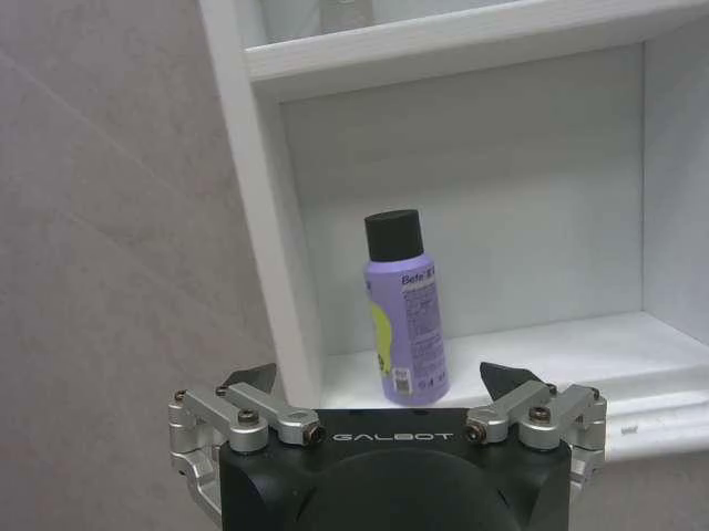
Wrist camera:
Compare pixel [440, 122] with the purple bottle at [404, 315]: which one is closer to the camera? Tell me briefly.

The purple bottle at [404, 315] is closer.

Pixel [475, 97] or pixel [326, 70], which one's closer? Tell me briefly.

That's pixel [326, 70].

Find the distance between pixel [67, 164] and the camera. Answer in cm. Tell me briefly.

That's 34.4 centimetres.

